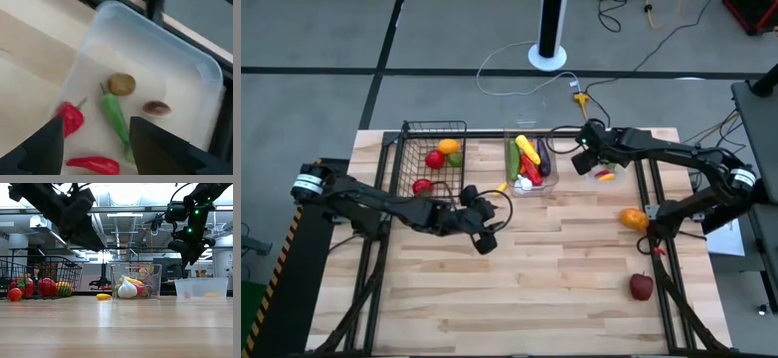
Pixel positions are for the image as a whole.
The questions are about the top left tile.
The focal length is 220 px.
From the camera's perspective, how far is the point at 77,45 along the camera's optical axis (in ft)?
0.770

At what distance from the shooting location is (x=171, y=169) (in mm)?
76

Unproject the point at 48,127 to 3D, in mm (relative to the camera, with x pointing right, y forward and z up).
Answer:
(-28, 87, -17)

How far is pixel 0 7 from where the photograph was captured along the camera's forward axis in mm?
208

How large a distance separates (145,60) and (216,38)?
1476 millimetres

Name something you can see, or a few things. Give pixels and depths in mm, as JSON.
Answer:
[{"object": "shallow bin", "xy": [205, 65], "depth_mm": 221}]

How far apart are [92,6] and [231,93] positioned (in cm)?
19.7

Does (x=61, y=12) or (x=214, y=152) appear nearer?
(x=61, y=12)

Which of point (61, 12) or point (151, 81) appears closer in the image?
point (61, 12)

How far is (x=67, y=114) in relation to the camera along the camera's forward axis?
0.643ft

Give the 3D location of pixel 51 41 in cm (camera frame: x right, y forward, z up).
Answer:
(-6.8, 22.4, 4.8)

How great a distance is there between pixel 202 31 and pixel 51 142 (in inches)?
63.04

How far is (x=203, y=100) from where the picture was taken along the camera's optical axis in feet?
0.770

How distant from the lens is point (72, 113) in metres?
0.197

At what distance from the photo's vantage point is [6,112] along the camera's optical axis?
0.197 meters

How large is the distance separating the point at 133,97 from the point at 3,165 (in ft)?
0.651

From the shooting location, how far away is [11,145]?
19.5 centimetres

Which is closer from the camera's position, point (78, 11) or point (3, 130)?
point (3, 130)
